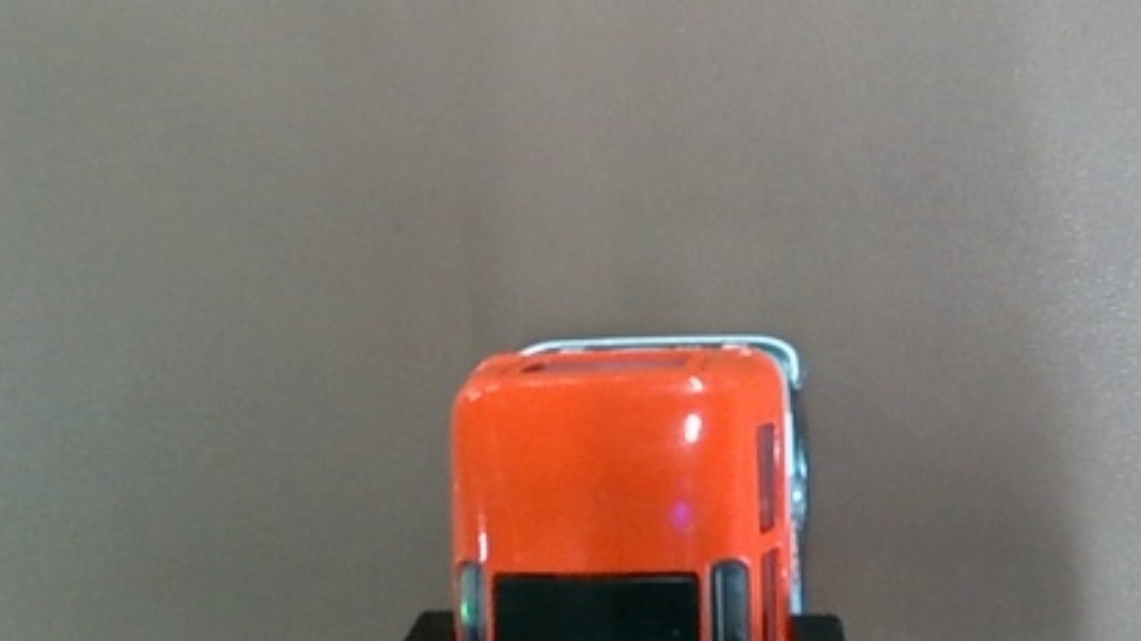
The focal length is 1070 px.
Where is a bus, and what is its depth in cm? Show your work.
Location: (625, 471)
Edges: (457, 626), (786, 624)
Size in the image = sqrt((786 - 457)**2 + (626 - 624)**2) = 329 px
Physical size ~ 4.2 cm
Distance = focal length * physical size / size in the image = 1070 * 4.2 / 329 = 13.7 cm
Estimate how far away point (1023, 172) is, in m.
0.18
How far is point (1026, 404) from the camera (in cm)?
17.5
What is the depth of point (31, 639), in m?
0.22
